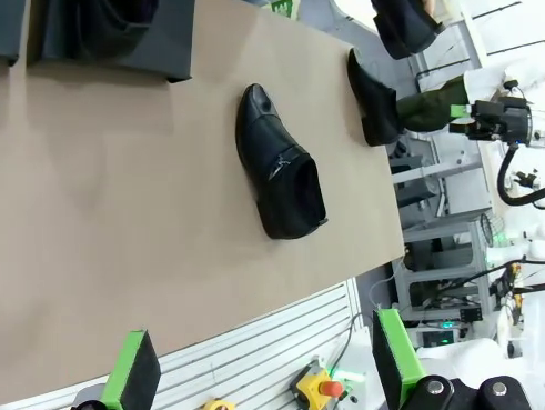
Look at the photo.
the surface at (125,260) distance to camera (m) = 0.483
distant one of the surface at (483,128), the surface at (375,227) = surface at (375,227)
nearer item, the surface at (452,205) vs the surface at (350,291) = surface at (350,291)
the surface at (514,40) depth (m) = 3.235
